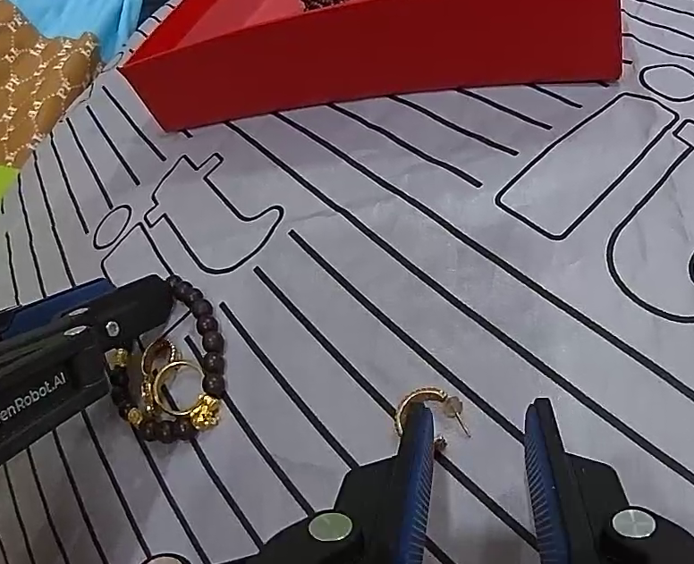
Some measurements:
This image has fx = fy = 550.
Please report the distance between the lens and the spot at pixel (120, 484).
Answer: 0.176 metres
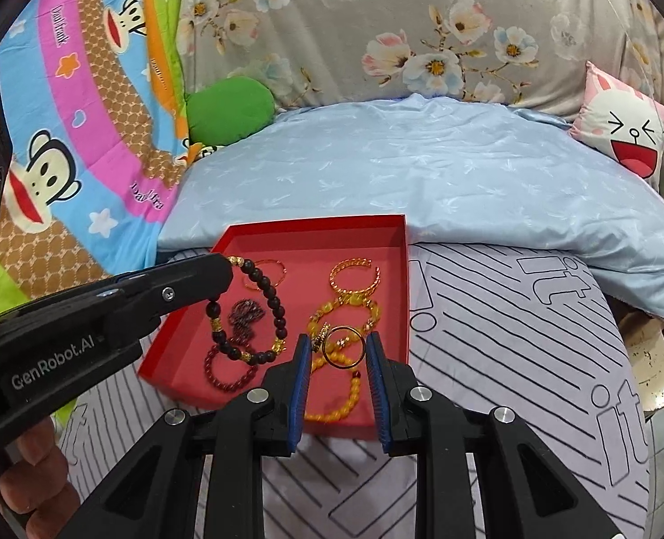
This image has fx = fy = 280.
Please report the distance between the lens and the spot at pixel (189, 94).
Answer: 0.786 metres
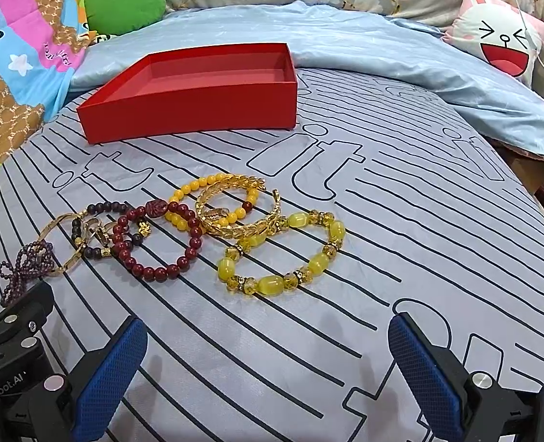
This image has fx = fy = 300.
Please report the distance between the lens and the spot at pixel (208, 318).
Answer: 0.151 metres
